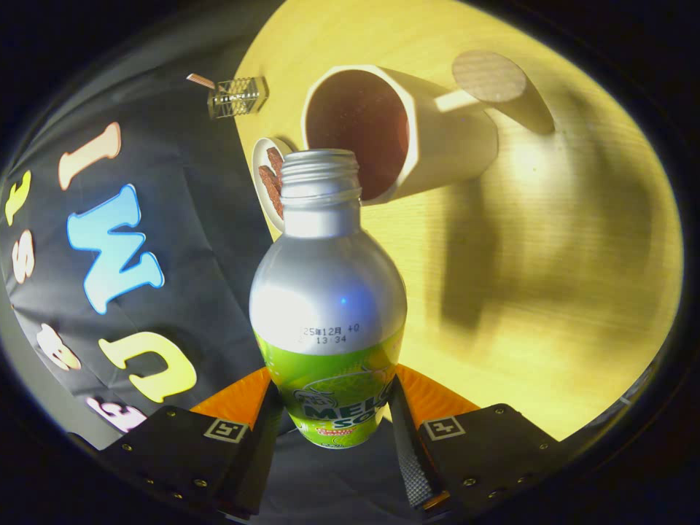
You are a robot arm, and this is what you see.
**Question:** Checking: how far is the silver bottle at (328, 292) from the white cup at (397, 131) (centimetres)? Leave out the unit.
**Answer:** 16.4

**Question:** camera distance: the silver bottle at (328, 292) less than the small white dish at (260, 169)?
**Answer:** Yes

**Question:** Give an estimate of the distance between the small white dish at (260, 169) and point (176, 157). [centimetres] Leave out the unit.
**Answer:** 34.6

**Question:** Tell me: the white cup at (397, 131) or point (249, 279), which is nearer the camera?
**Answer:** white cup at (397, 131)

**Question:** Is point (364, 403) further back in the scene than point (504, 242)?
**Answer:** No

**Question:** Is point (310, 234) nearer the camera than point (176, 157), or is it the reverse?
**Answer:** point (310, 234)

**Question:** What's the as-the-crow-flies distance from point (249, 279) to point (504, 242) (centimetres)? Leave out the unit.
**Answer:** 65.1

